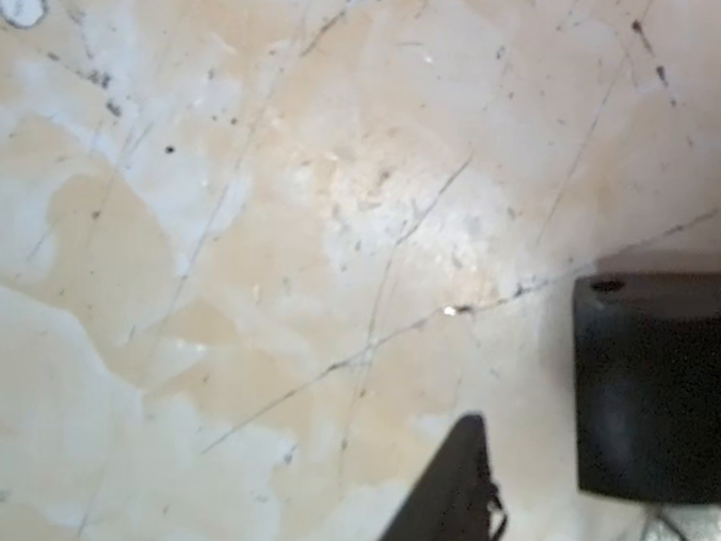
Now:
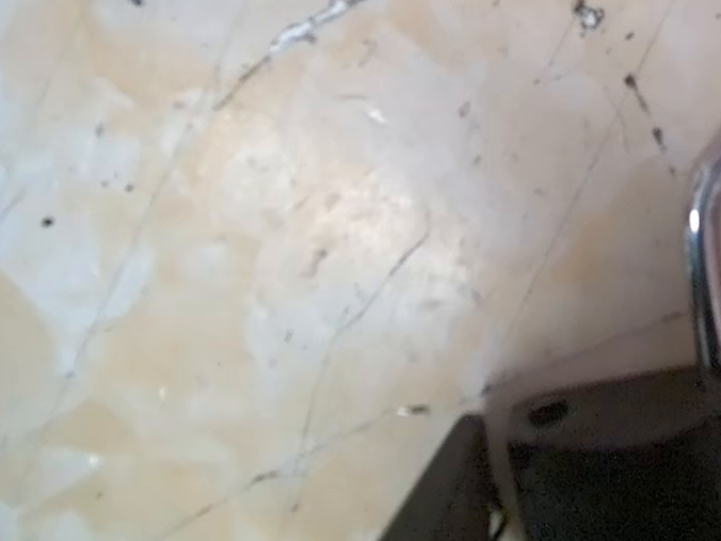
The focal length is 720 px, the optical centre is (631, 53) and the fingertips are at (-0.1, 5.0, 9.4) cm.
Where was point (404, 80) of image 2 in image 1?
[451, 29]
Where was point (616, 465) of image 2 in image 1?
[661, 332]
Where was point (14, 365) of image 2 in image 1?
[142, 268]
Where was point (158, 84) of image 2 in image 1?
[257, 36]
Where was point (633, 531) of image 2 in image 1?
[666, 391]
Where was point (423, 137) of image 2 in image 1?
[467, 76]
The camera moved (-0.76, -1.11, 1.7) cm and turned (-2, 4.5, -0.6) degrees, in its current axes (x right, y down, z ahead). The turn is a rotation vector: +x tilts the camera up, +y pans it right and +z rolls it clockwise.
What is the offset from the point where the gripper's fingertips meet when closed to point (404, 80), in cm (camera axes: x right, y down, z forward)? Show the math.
In image 1: (451, 29)
Lens distortion: small
With the camera's turn undone = (451, 29) rotated by (2, -4.5, 0.6) degrees = (390, 1)
Parallax in y = 1 − 80 = -79 px
Pixels from centre = 1 − 53 = -52 px
Depth = (focal length × move down − pixels from centre × move ahead) ÷ parallax = (720 × (-1.11) − (-52) × 1.7) ÷ (-79) = (-799.2 − (-88.4)) ÷ (-79) = -710.8 ÷ (-79) = 9.0 cm
Right of the camera = (x − centre x) × depth ÷ focal length = (404 − 631) × 9.0 ÷ 720 = -2.8 cm
Down from the camera = (y − centre y) × depth ÷ focal length = (80 − 53) × 9.0 ÷ 720 = 0.3 cm
From the fingertips = (right, down, depth) − fingertips = (-2.8, 0.3, 9.0) − (-0.1, 5.0, 9.4) = (-2.7, -4.7, -0.4) cm
Would closing now pinch that exact spot? no
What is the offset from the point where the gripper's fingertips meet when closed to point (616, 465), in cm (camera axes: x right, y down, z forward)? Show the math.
In image 1: (661, 332)
Lens distortion: small
With the camera's turn undone = (661, 332) rotated by (2, -4.5, 0.6) degrees = (602, 303)
Parallax in y = 303 − 465 = -162 px
Pixels from centre = 303 − 53 = 250 px
Depth = (focal length × move down − pixels from centre × move ahead) ÷ parallax = (720 × (-1.11) − 250 × 1.7) ÷ (-162) = (-799.2 − 425) ÷ (-162) = -1224.2 ÷ (-162) = 7.6 cm
Right of the camera ≈ -0.2 cm
Down from the camera ≈ 4.0 cm
From the fingertips = (right, down, depth) − fingertips = (-0.2, 4.0, 7.6) − (-0.1, 5.0, 9.4) = (-0.1, -1.0, -1.8) cm
Would closing now pinch that exact spot? maybe
